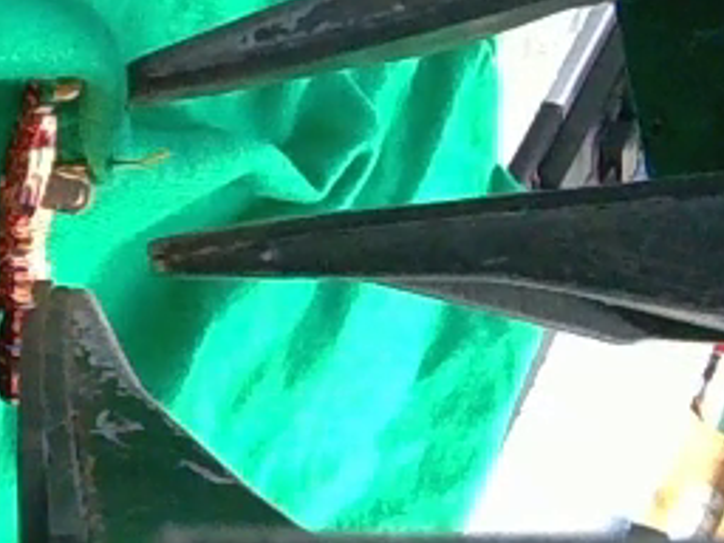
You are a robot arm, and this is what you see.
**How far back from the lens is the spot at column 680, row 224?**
Maybe 13.5 centimetres.

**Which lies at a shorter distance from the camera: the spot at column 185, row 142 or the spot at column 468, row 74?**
The spot at column 185, row 142.

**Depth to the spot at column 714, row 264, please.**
That's 13.5 centimetres.

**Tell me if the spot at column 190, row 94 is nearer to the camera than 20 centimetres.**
Yes.

